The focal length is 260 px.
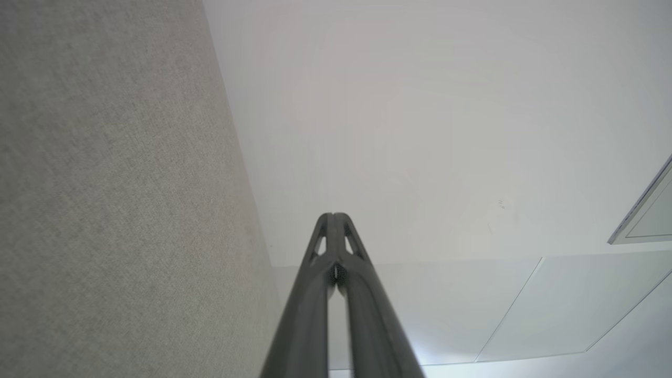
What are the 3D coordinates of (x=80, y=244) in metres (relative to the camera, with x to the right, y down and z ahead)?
(-0.151, 0.039, 0.144)

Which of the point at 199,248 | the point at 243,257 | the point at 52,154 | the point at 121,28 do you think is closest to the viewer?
the point at 52,154

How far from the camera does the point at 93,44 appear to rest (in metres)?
0.157

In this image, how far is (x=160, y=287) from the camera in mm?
209

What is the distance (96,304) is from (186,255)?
0.310ft

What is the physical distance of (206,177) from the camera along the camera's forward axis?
11.58 inches

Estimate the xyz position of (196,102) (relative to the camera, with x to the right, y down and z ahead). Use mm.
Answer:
(-155, -86, 282)

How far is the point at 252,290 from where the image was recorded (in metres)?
0.437

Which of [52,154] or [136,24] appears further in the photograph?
[136,24]

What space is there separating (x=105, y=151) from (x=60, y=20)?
78mm

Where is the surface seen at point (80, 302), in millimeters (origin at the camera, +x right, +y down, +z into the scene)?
(-150, 72, 142)

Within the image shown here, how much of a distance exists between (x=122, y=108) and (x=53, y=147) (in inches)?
2.29

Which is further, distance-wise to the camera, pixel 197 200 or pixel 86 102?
pixel 197 200

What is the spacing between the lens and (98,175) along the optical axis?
15.8 cm

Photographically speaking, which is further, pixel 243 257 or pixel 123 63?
pixel 243 257

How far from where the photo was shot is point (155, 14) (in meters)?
0.219

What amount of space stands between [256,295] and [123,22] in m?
0.422

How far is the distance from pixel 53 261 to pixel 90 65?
11.9cm

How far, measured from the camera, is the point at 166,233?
219 millimetres

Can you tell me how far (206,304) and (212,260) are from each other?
1.84 inches

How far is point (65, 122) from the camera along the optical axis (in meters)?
0.138

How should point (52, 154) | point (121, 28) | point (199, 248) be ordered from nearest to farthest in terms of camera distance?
point (52, 154) < point (121, 28) < point (199, 248)

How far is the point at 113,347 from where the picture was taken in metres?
0.163
